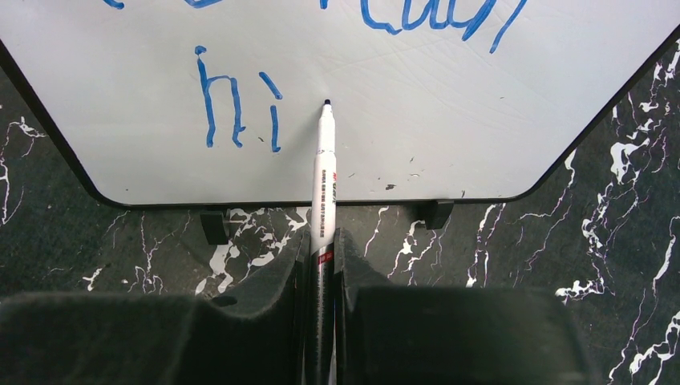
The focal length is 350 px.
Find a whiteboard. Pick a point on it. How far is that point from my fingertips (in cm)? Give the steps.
Where the fingertips would meet: pixel (322, 237), depth ≈ 14.9 cm
Whiteboard: pixel (468, 83), depth ≈ 17.3 cm
Forward = object depth − fingertip depth = 17.3 − 14.9 = 2.4 cm
Right of the fingertips ≈ 7.2 cm
Down from the fingertips ≈ -7.4 cm
Straight-line distance = √(forward² + right² + down²) = √(2.4² + 7.2² + (-7.4)²) = 10.6 cm
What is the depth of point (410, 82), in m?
0.168
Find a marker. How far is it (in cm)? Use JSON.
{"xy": [319, 333], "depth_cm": 11.4}
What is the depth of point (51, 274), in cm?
22.4
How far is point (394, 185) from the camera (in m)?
0.233
